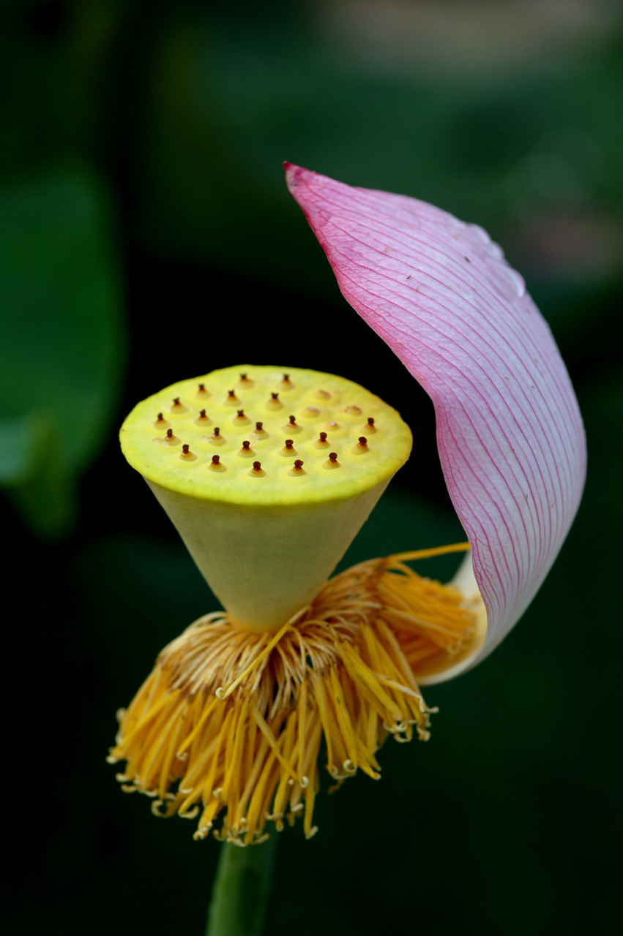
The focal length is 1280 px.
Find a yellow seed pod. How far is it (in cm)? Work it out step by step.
Location: (266, 477)
Opposite edges: (123, 447), (375, 500)
Size in pixels = √((375 - 123)² + (500 - 447)²) = 258 px
Actual size ≈ 3.4 cm
Depth = focal length · actual size / size in pixels = 1280 · 3.4 / 258 = 16.9 cm
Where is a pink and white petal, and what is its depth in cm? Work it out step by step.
Location: (465, 374)
Opposite edges: (372, 190), (552, 561)
Size in pixels = √((552 - 372)² + (561 - 190)²) = 412 px
Actual size ≈ 5.2 cm
Depth = focal length · actual size / size in pixels = 1280 · 5.2 / 412 = 16.2 cm
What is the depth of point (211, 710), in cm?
17.8
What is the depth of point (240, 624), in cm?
18.5
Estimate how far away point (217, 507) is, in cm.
16.1
